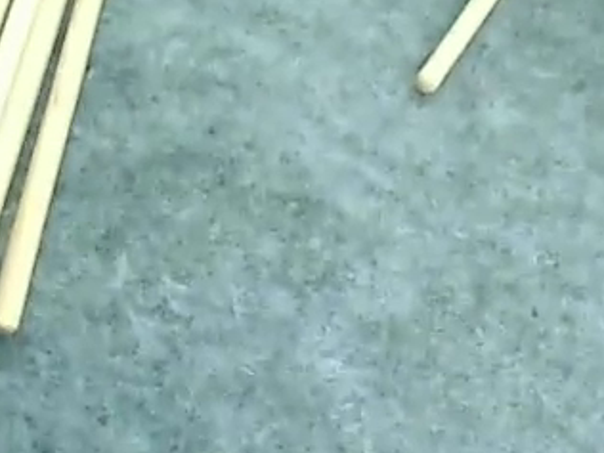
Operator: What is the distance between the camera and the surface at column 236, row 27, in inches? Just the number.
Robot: 8.2
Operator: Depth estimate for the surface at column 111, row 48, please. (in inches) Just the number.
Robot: 7.9
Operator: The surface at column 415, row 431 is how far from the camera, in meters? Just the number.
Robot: 0.168
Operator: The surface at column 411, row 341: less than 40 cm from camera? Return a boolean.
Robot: True
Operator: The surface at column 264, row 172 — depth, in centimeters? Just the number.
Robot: 19.1
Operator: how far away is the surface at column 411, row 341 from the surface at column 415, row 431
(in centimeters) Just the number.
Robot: 1.9
